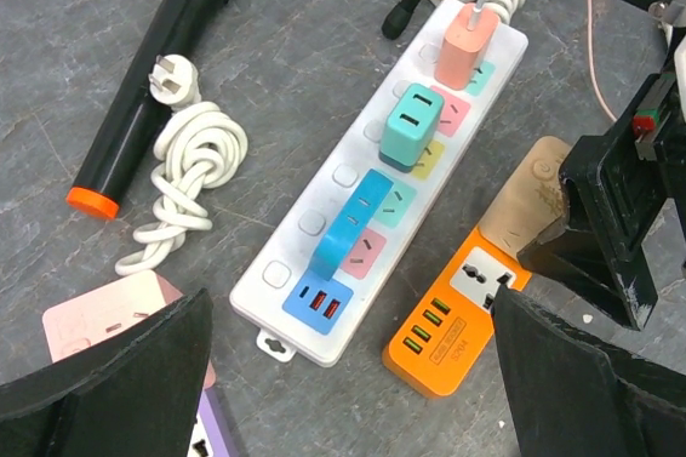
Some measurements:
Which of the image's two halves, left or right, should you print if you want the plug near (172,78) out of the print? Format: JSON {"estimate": "right"}
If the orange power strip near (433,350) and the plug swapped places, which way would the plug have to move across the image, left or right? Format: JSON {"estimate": "right"}
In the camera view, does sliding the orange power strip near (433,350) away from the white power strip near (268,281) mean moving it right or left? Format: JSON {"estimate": "right"}
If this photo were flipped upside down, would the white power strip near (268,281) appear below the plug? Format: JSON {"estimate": "no"}
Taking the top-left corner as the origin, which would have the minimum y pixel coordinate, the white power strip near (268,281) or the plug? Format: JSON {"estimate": "the plug"}
